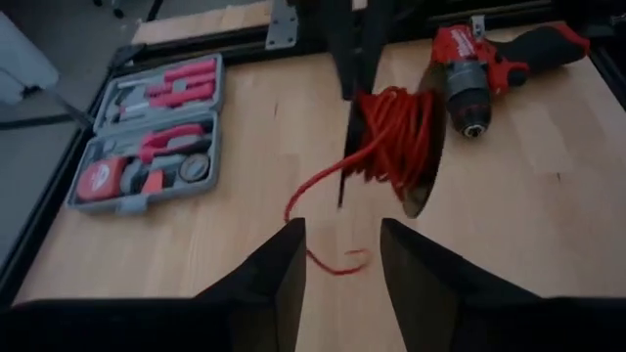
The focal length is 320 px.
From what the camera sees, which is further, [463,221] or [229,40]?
[229,40]

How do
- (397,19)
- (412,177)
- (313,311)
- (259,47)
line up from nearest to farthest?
1. (412,177)
2. (313,311)
3. (397,19)
4. (259,47)

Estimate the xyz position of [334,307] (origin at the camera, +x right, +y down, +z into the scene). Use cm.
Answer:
(1.8, 12.4, 30.4)

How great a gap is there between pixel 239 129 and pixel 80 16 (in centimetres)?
298.8

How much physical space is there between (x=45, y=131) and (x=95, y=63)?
1.926ft

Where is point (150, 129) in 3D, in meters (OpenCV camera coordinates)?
(-0.238, -0.071, 0.454)

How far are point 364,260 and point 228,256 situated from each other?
150 millimetres

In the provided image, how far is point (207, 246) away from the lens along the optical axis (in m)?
0.36

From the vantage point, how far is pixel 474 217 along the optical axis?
0.32 meters

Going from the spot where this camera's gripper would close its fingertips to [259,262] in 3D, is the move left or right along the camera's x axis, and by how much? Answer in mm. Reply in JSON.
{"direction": "left", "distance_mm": 23}

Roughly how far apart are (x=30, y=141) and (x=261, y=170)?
2.12 m

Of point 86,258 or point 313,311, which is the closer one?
point 313,311

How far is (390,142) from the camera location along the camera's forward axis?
0.15 m

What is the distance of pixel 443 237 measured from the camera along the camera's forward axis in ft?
1.05

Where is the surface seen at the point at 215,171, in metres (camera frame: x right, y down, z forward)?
(-0.126, -0.009, 0.400)

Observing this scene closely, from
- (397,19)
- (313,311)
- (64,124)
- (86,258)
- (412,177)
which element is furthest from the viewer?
(64,124)

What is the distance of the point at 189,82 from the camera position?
0.49 meters

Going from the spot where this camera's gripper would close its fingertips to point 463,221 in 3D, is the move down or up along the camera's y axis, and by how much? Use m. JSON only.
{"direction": "down", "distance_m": 0.025}

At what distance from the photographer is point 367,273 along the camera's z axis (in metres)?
0.32

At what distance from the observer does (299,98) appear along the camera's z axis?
0.46 metres

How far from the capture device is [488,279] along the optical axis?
6.6 cm

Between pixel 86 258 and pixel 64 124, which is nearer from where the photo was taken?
pixel 86 258

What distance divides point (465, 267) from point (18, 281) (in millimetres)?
511

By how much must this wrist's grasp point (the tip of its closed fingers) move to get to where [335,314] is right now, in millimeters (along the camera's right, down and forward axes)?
(9, 110, 192)

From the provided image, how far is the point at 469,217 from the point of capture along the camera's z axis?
324 millimetres

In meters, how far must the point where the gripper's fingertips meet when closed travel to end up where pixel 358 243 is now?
0.23

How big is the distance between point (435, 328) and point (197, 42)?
0.60 metres
